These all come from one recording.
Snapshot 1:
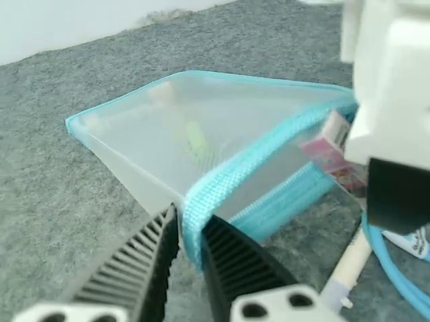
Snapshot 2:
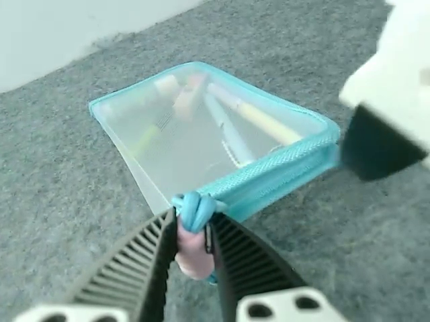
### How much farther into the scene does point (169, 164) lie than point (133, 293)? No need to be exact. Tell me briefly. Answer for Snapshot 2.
Around 16 cm, I think.

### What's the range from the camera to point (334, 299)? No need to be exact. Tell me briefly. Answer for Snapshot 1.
It's about 17 cm away.

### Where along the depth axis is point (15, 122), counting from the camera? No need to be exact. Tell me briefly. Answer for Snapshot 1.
Close to 31 cm.

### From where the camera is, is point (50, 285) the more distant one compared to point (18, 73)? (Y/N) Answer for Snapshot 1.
N

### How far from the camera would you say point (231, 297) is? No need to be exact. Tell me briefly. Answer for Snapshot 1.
That's 8 cm.

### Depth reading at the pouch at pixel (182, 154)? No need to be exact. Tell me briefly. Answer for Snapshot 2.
Roughly 25 cm.

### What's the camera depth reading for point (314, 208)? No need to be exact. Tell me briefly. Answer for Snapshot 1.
21 cm from the camera.

